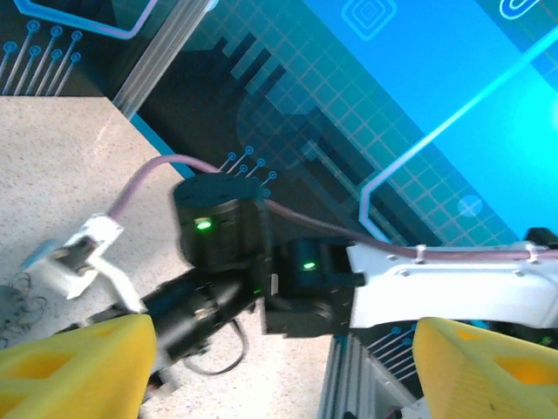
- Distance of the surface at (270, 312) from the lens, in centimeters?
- About 25.9 centimeters.
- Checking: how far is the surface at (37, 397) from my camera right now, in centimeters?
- About 5.7 centimeters.
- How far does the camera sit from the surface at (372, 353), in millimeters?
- About 790 millimeters.
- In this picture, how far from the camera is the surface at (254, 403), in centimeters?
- About 47.2 centimeters.
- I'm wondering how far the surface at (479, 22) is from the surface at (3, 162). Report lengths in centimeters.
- About 74.5 centimeters.
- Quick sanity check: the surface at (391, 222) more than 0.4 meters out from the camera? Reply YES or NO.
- YES.
